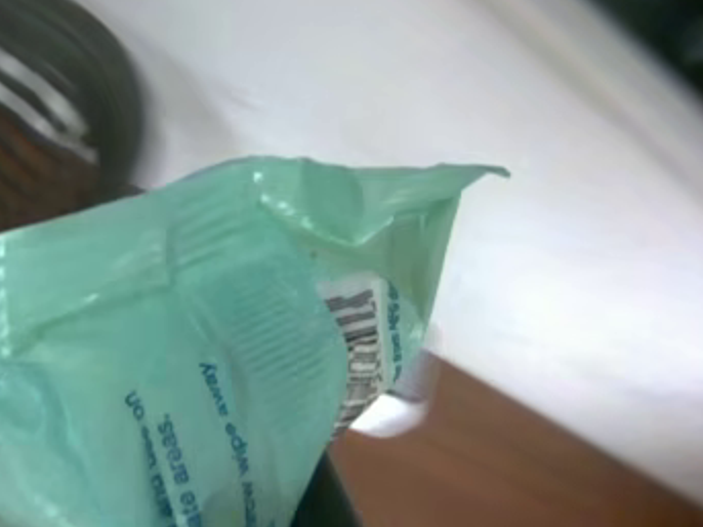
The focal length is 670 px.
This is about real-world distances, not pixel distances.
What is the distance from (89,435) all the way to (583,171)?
56.2 cm

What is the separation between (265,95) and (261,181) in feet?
1.548

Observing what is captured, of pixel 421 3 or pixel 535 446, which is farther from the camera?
pixel 535 446

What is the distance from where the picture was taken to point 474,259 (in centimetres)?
70.1

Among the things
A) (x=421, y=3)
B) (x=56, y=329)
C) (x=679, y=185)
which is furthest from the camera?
(x=679, y=185)

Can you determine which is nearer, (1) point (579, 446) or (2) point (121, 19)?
(2) point (121, 19)

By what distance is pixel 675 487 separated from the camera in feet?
3.760

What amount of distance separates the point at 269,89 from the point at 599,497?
0.771 meters

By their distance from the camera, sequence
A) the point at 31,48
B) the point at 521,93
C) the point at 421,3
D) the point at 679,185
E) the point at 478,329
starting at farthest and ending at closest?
the point at 478,329 → the point at 679,185 → the point at 521,93 → the point at 421,3 → the point at 31,48

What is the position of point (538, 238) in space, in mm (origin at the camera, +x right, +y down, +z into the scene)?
(170, -24, 659)

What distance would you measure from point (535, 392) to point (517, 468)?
0.337 ft

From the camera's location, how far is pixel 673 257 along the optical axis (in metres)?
0.660

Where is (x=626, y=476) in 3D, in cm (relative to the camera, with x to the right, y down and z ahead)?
(39.1, 30.9, 106.8)

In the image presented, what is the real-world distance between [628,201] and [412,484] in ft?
1.223

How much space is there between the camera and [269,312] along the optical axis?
79mm

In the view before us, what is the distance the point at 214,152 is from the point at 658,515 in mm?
886

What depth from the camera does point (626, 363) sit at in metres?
0.840

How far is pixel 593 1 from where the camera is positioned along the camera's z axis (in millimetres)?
462

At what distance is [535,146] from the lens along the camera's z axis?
558 millimetres

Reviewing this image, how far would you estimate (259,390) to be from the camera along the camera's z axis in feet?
0.250

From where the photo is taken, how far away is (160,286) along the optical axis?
75 millimetres

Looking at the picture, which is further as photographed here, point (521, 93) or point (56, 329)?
point (521, 93)

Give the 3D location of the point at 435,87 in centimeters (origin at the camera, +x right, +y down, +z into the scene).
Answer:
(6.2, -13.4, 51.4)
